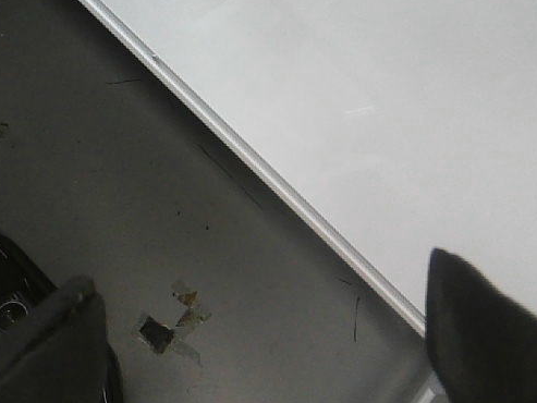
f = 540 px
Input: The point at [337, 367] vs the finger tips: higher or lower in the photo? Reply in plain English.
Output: In the photo, the point at [337, 367] appears lower than the finger tips.
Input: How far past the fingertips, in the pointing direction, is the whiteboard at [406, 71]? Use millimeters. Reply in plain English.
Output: To be level with the whiteboard, the gripper must still advance 280 mm.
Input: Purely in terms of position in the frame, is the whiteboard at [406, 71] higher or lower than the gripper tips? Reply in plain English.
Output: The whiteboard at [406, 71] is higher in the frame.
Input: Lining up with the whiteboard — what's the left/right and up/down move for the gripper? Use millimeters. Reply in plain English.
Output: The lateral and vertical move bringing the gripper in line with the whiteboard is 99 mm right and 0 mm up.
